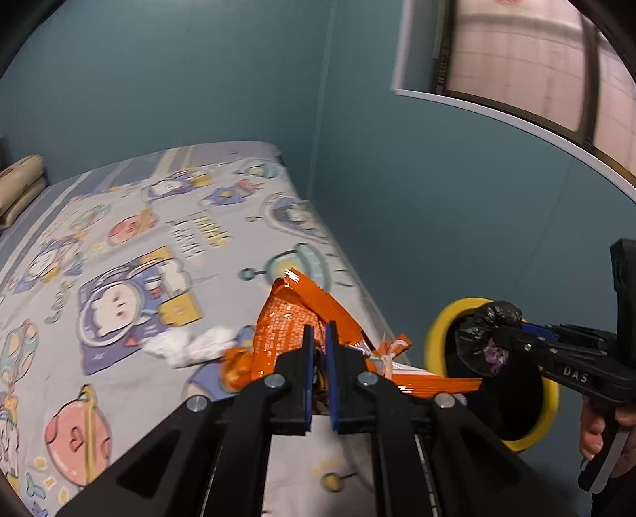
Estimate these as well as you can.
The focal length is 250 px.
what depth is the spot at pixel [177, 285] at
It's roughly 41.4 cm from the lens.
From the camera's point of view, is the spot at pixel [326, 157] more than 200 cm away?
No.
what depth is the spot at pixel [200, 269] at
It's about 45.3 cm away.
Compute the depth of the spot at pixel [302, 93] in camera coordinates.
Somewhere near 134.6 cm.
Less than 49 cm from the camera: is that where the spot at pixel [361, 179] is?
No.
